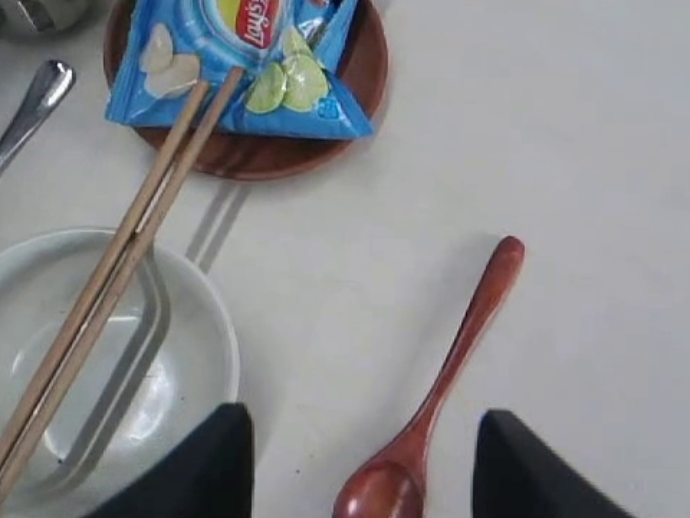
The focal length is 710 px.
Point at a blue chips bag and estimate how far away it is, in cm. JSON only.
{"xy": [273, 19], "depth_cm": 35.0}
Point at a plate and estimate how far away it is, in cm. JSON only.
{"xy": [163, 364], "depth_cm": 34.0}
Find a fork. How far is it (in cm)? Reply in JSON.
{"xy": [30, 107], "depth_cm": 38.1}
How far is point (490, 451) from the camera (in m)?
0.11
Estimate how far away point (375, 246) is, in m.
0.37
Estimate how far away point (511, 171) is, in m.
0.39
